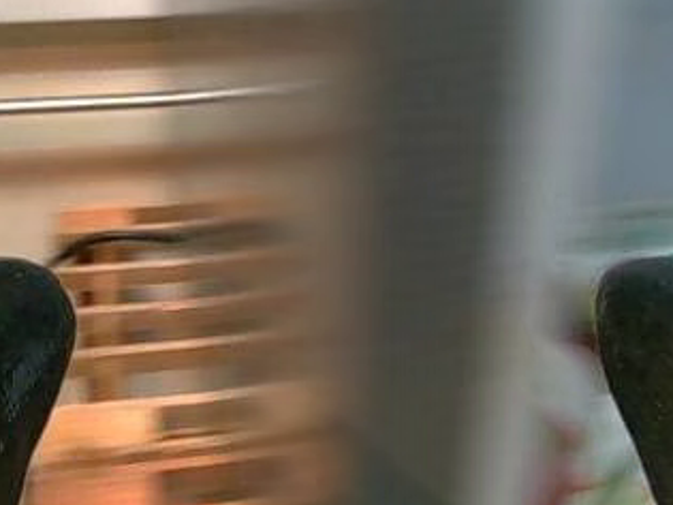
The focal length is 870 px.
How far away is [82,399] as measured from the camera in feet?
1.39

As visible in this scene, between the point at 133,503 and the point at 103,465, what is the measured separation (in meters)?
0.03

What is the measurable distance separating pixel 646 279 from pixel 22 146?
50.4 centimetres

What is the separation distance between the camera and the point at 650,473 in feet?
0.33

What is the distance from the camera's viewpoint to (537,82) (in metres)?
0.10

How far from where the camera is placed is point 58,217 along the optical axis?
55.7cm

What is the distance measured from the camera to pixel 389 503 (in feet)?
0.41

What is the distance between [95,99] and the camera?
52.4cm

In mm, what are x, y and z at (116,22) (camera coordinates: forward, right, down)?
(515, -134, -140)

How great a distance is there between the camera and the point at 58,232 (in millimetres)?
550

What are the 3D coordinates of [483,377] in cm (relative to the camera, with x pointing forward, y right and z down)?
(10.8, 1.8, 1.5)

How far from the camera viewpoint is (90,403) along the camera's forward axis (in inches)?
16.17

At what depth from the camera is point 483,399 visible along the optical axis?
0.362 ft

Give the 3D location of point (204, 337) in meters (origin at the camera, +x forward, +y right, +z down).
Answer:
(0.457, -0.071, 0.045)
